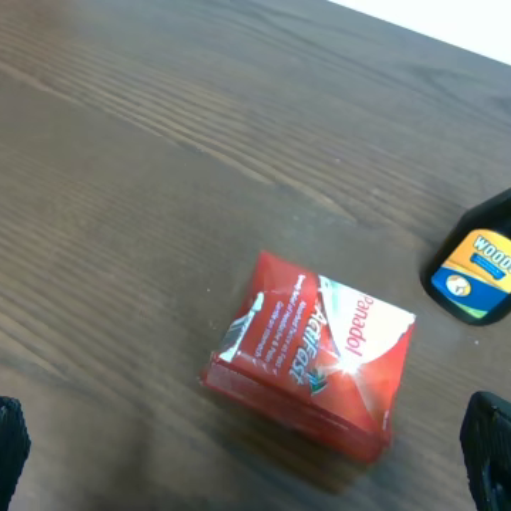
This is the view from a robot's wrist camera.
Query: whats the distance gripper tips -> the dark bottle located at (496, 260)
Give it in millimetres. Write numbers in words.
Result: One hundred ninety-seven millimetres
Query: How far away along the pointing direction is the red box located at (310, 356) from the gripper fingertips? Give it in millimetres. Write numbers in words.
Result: Ninety-three millimetres
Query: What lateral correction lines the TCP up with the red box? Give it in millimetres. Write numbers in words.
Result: Right: thirty-five millimetres
